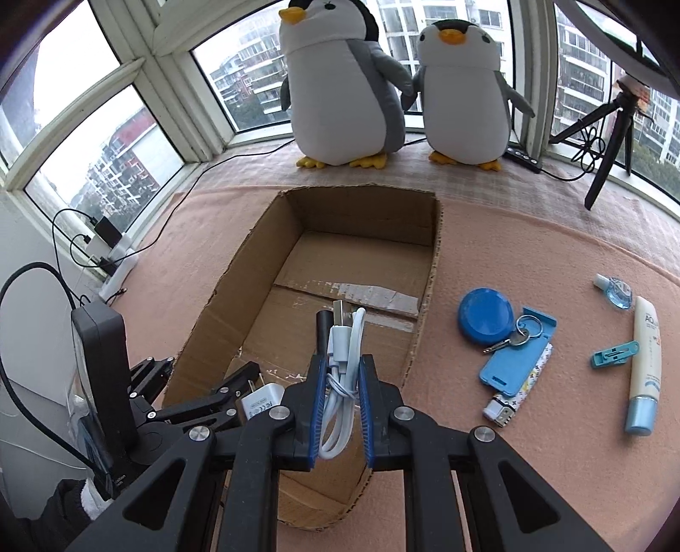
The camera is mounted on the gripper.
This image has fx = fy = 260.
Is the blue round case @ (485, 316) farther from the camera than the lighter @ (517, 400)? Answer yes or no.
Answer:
yes
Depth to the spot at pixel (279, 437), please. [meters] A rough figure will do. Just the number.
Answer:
0.07
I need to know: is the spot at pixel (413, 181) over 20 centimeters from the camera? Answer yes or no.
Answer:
yes
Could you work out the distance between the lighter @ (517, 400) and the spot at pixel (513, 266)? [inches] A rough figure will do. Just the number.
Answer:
5
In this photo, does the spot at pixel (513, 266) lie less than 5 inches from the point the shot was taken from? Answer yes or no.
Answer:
no
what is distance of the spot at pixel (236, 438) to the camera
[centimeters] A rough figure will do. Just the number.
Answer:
7
